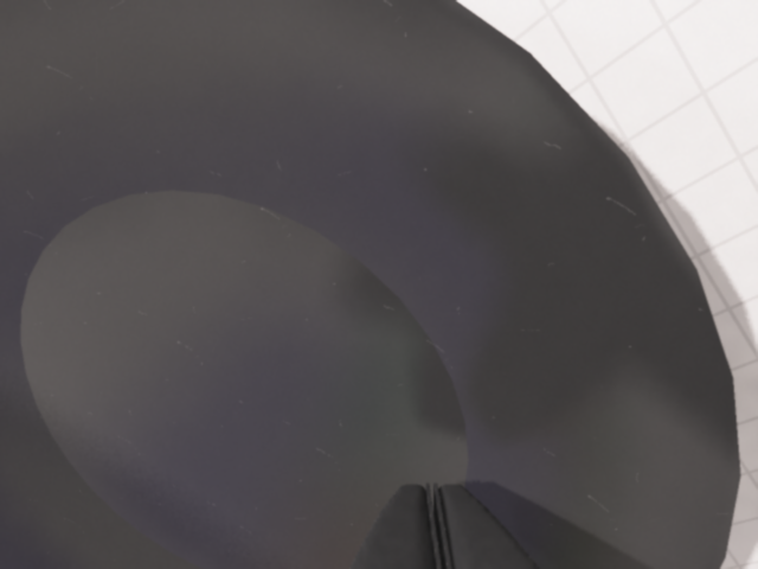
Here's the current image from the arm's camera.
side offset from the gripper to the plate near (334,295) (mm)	left: 24
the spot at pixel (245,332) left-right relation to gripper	left
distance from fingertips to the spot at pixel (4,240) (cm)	13.6
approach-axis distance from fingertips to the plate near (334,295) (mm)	10
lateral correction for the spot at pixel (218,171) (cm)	left: 5.0
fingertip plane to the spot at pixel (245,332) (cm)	1.9
